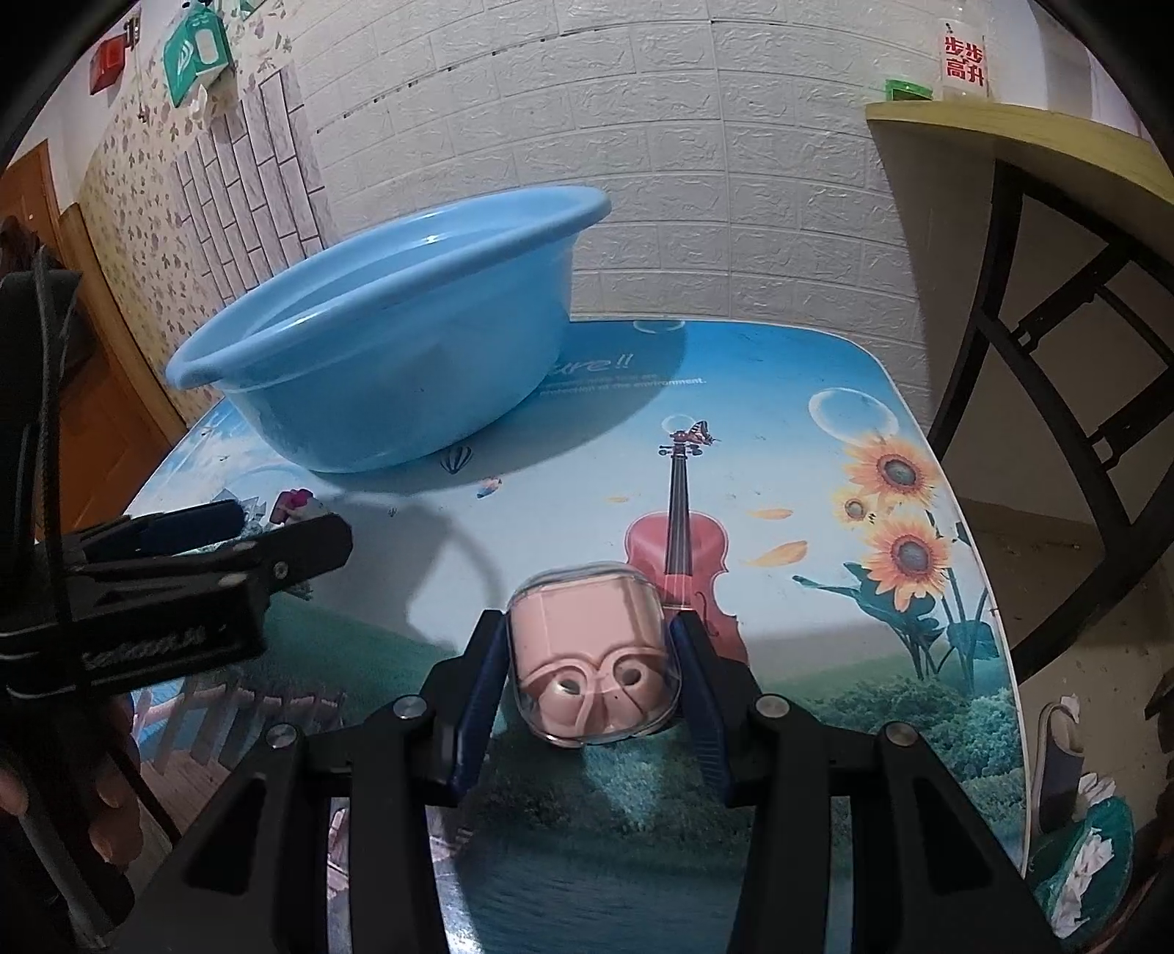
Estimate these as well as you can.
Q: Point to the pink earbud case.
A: (x=595, y=661)
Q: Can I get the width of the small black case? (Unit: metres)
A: This photo doesn't show any small black case.
